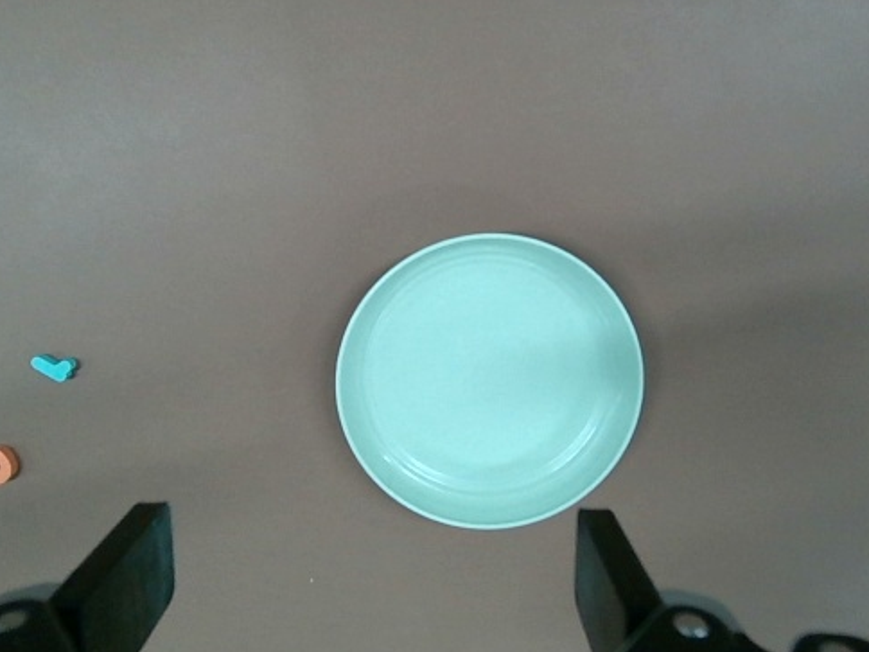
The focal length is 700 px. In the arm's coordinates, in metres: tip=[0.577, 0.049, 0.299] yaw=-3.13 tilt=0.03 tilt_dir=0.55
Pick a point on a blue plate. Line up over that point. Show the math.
Blue plate: pixel (491, 374)
Spot straight below the gripper: (416, 303)
Error right in the picture ≈ 0.049 m
Error up in the picture ≈ -0.049 m
Picture right, in the arm's axes = (cos(yaw), sin(yaw)) = (cos(-3.13), sin(-3.13)) = (-1.000, -0.012)
Picture up, in the arm's axes = (-sin(yaw), cos(yaw)) = (0.012, -1.000)
Move = error right × picture right + error up × picture up = 0.049 × (-1.000, -0.012) + (-0.049) × (0.012, -1.000) = (-0.050, 0.048) m
Target = tip + move = (0.577, 0.049) + (-0.050, 0.048) = (0.527, 0.097) m
Distance to move = √((-0.050)² + 0.048²) = 0.069 m
Lined up to begin with (within 0.02 m)? 0.069 ≥ 0.02, so no
